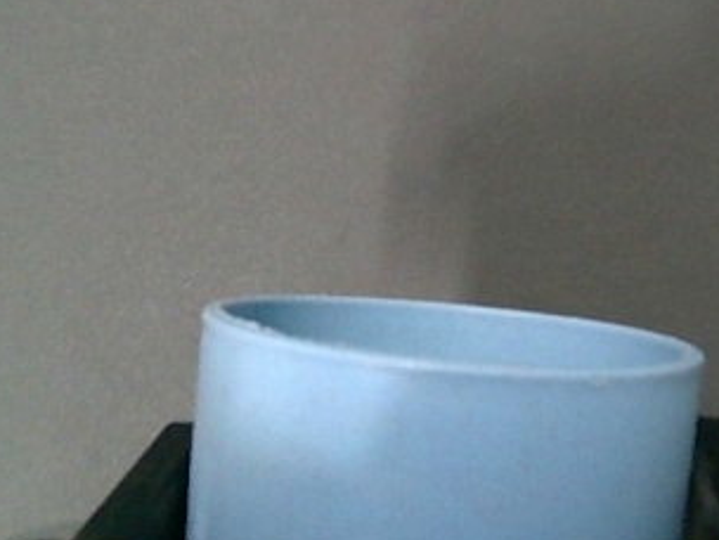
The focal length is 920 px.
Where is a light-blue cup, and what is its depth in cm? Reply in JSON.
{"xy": [438, 491], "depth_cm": 10.7}
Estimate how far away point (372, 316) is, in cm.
18.1
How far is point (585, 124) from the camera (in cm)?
23.7
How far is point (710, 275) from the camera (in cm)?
23.8
